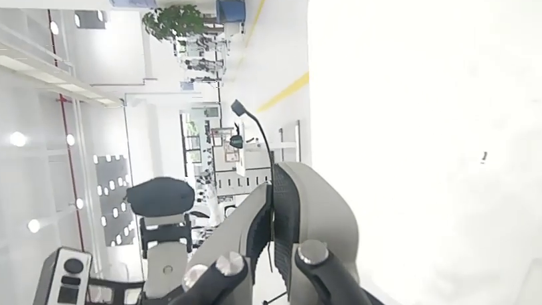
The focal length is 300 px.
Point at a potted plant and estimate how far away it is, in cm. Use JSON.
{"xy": [173, 22], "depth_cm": 493.2}
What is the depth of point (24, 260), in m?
5.283
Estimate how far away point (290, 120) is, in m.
3.238
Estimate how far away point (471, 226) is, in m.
0.298
